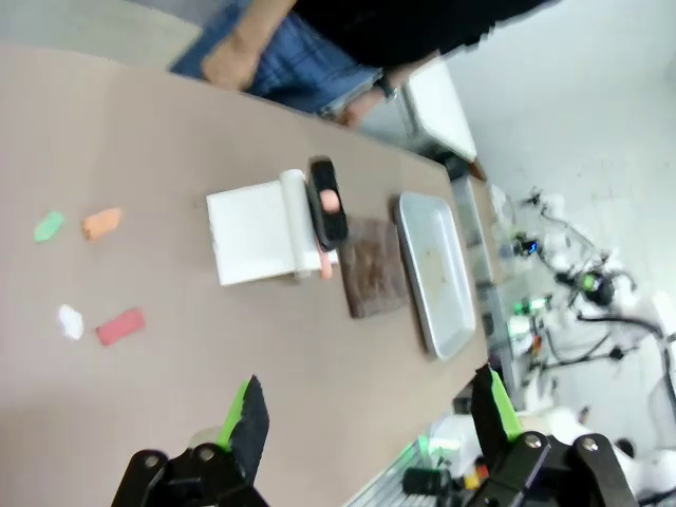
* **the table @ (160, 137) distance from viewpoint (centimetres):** 38
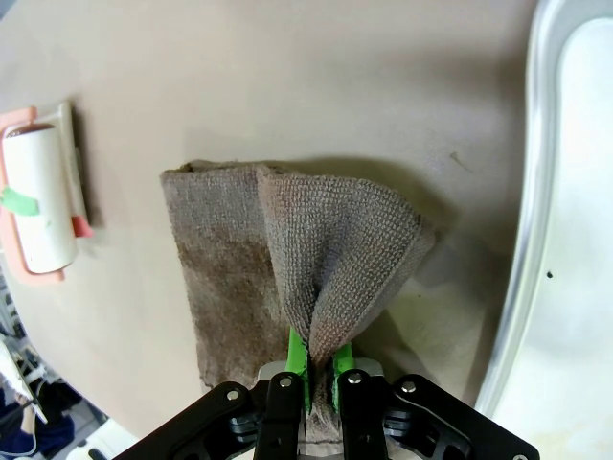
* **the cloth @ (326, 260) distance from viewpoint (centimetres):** 12
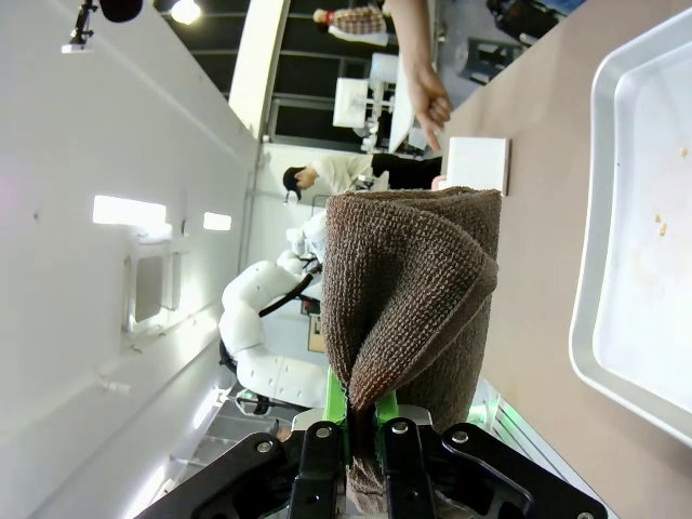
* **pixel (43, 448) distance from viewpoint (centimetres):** 153
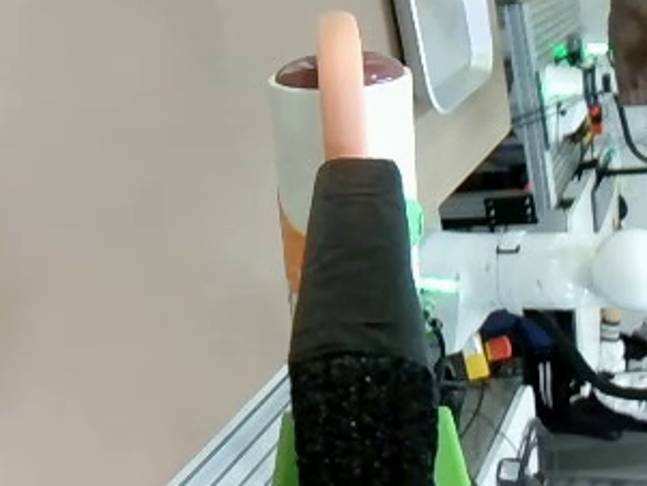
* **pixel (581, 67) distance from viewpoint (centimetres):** 215
